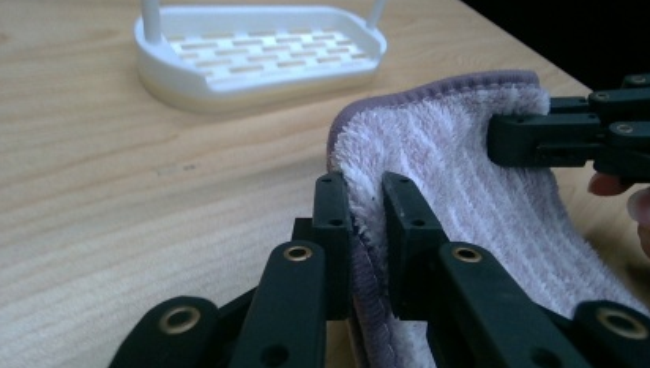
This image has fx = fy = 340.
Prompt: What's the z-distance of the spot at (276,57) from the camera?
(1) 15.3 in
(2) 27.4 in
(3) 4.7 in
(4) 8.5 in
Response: (4)

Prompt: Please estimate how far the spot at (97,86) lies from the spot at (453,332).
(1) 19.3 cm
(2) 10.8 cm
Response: (1)

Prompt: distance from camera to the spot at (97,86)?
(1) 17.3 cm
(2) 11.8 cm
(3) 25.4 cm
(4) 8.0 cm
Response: (1)

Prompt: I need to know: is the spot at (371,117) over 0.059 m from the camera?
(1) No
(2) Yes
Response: (2)

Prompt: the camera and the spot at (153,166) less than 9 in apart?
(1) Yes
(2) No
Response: (1)

